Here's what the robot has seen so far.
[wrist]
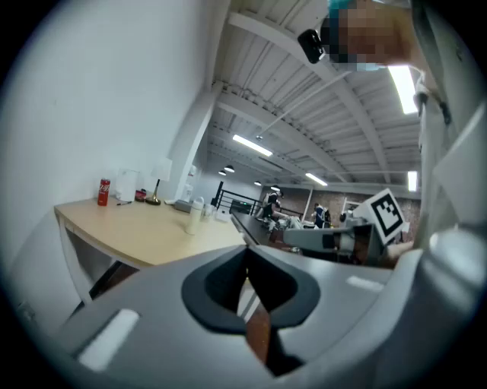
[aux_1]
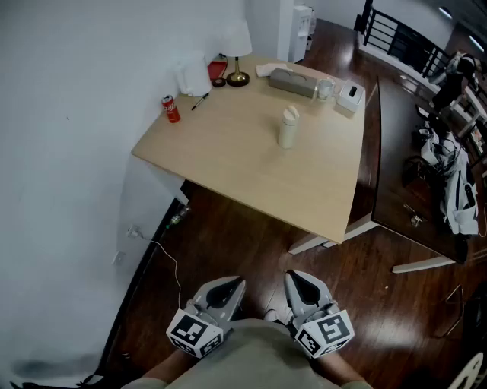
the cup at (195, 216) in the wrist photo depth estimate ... 0.57 metres
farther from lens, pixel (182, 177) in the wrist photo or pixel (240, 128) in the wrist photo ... pixel (240, 128) in the wrist photo
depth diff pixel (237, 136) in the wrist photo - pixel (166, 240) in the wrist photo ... 2.24 metres
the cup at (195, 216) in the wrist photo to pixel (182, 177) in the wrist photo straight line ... 1.41 metres
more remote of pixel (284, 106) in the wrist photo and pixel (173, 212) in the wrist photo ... pixel (284, 106) in the wrist photo
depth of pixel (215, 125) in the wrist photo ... 3.42 metres
